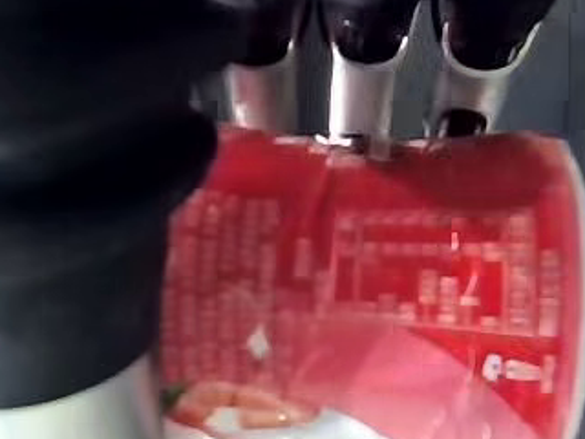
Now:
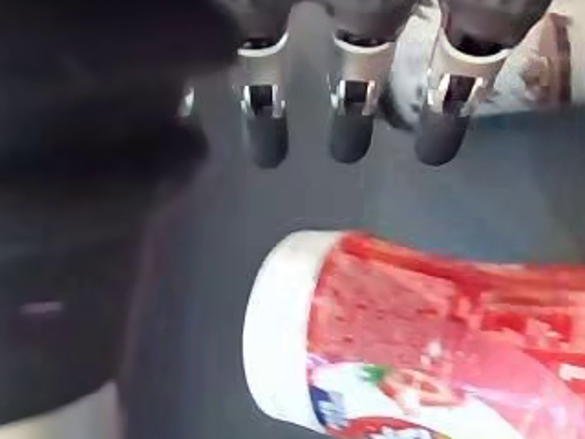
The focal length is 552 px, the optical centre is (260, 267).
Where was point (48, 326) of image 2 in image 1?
on the gripper
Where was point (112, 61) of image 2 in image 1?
on the gripper
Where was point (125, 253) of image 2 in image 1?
on the gripper
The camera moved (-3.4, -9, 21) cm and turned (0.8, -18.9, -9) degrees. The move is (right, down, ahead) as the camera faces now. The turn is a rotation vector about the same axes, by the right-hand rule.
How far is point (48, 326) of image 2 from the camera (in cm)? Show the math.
Same point in image 1: it moves with the camera, so can't triangulate
Depth by eye ≈ 6.2 cm
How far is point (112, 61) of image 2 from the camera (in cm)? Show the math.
Same point in image 1: it moves with the camera, so can't triangulate
Depth by eye ≈ 5.1 cm
